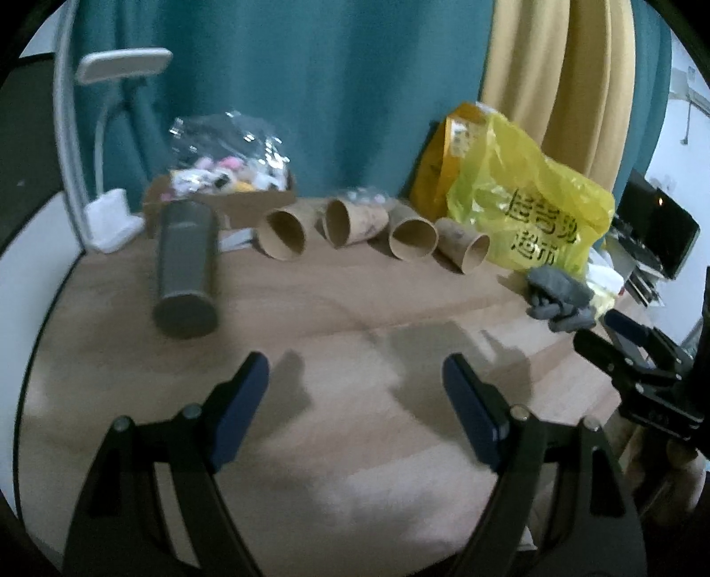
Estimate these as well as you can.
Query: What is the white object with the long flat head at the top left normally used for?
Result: Lighting a desk
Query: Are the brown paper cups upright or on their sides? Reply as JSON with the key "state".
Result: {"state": "on their sides"}
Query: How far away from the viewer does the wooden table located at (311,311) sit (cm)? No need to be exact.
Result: 30 cm.
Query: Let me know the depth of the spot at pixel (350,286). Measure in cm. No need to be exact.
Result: 34 cm.
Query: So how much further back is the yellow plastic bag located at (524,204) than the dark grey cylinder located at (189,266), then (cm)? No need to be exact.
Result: 18 cm.
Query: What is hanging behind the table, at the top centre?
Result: It is a teal curtain.
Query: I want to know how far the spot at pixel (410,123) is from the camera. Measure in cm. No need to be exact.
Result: 45 cm.
